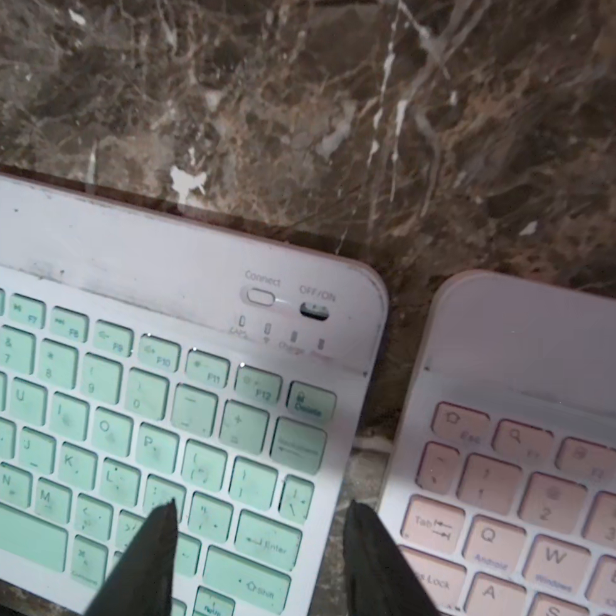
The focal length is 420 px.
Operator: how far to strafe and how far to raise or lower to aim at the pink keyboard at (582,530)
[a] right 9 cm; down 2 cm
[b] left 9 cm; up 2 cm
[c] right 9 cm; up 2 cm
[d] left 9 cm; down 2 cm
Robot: a
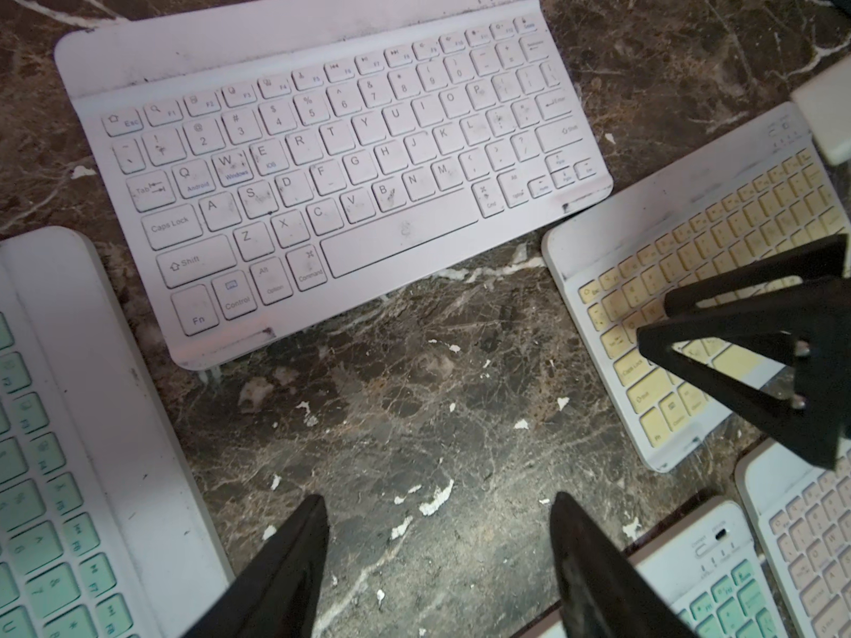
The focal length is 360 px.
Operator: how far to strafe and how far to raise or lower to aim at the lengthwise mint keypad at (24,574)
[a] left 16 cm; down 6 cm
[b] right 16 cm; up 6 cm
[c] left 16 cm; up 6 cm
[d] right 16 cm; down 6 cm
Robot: a
